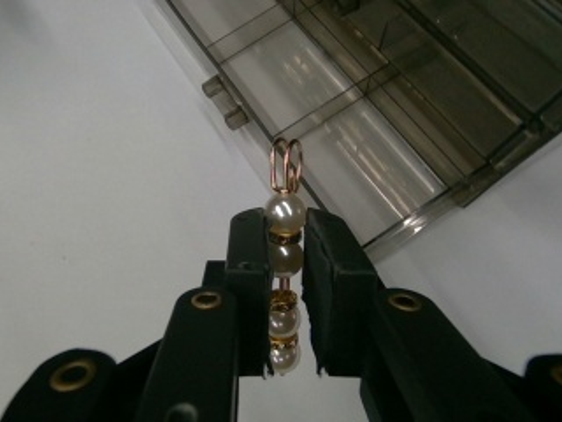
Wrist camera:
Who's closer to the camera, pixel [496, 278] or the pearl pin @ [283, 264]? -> In this photo, of pixel [496, 278] and the pearl pin @ [283, 264], the one closer to the camera is the pearl pin @ [283, 264].
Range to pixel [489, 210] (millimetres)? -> Pixel [489, 210] lies at roughly 199 millimetres from the camera.
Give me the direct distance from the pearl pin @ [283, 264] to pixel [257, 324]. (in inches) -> In the real scene, the pearl pin @ [283, 264] and pixel [257, 324] are separated by 1.0 inches, point to point.
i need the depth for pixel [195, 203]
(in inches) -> Seen from the camera, pixel [195, 203] lies at a depth of 8.1 inches.
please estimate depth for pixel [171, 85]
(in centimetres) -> Relative to the camera, pixel [171, 85] sits at a depth of 23.2 centimetres.
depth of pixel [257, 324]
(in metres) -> Measured from the camera, pixel [257, 324] is 0.072 metres away.
